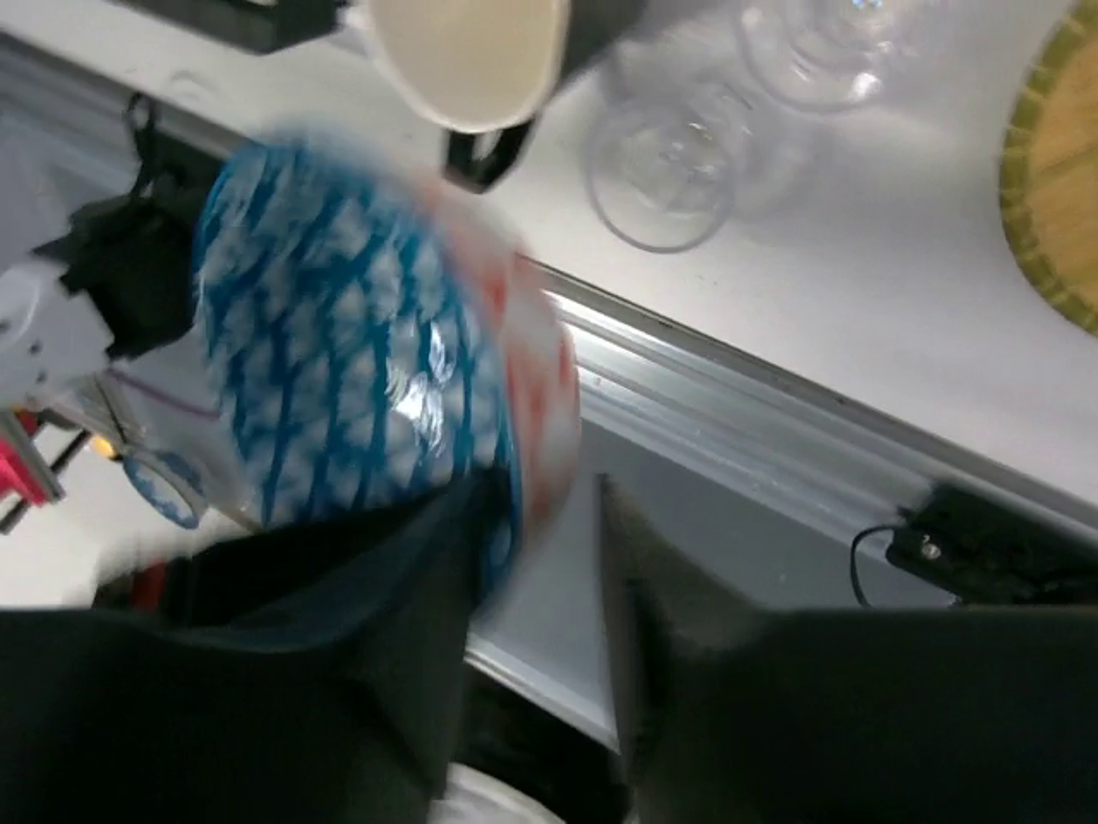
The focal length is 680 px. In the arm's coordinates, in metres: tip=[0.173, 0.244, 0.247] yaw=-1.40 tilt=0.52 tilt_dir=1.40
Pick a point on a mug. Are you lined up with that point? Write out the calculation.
Mug: at (477, 64)
Spot straight below the gripper: (799, 153)
Error right in the picture: about -0.098 m
Error up in the picture: about 0.049 m
Picture right, in the arm's axes = (cos(yaw), sin(yaw)) = (cos(-1.40), sin(-1.40)) = (0.170, -0.985)
Picture up, in the arm's axes = (-sin(yaw), cos(yaw)) = (0.985, 0.170)
Move = error right * picture right + error up * picture up = -0.098 * (0.170, -0.985) + 0.049 * (0.985, 0.170) = (0.032, 0.105) m
New position = tip + move = (0.173, 0.244) + (0.032, 0.105) = (0.205, 0.349) m
Length of the move = sqrt(0.032^2 + 0.105^2) = 0.110 m
Lined up (within 0.02 m)? 0.110 >= 0.02, so no
